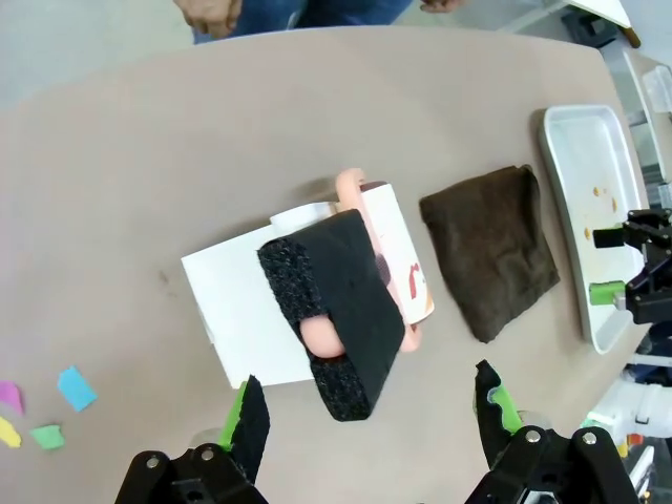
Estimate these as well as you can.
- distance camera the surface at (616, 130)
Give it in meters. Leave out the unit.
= 0.537
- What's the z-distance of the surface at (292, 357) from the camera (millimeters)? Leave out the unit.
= 235
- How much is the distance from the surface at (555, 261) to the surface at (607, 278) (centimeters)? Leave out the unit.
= 17.5
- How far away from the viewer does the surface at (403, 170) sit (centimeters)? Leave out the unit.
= 34.1
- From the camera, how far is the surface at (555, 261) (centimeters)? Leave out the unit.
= 44.1
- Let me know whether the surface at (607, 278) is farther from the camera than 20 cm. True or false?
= true
